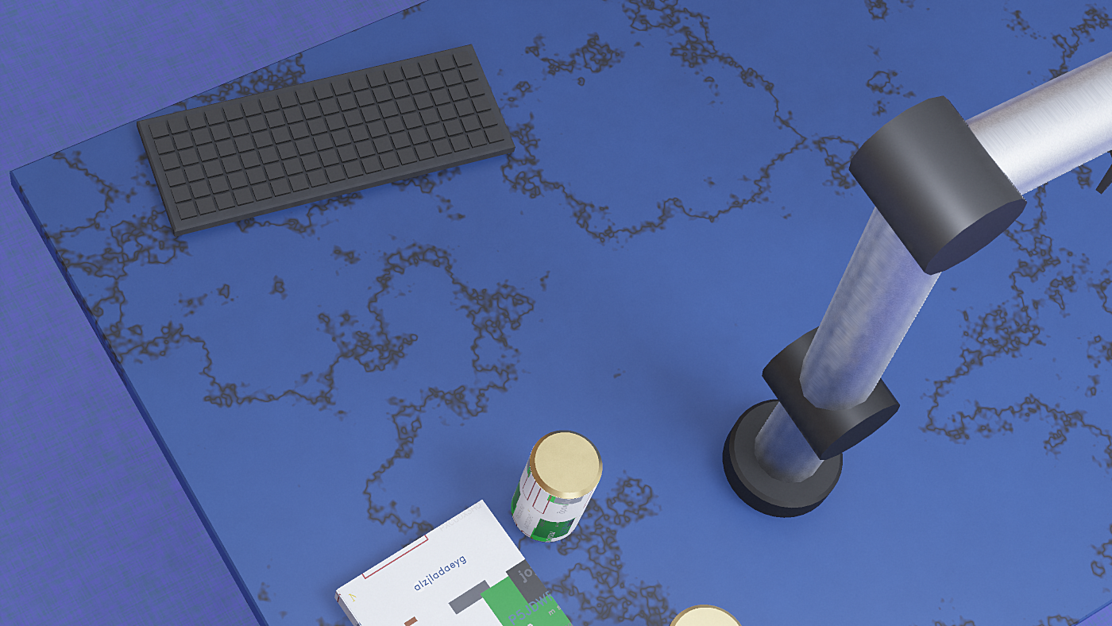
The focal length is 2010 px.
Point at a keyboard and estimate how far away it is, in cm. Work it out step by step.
Pixel: (322, 139)
Edges: (155, 179), (492, 94)
Size in pixels = √((492 − 155)² + (179 − 94)²) = 348 px
Real size ≈ 35.6 cm
Depth = focal length × real size ÷ size in pixels = 2010 × 35.6 ÷ 348 = 205.6 cm
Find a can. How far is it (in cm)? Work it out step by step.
Pixel: (556, 485)
Edges: (524, 470), (588, 502)
Size in pixels = √((588 − 524)² + (502 − 470)²) = 72 px
Real size ≈ 6.4 cm
Depth = focal length × real size ÷ size in pixels = 2010 × 6.4 ÷ 72 = 178.7 cm
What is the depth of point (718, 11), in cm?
219.4
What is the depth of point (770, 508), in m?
1.92
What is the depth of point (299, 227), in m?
1.99
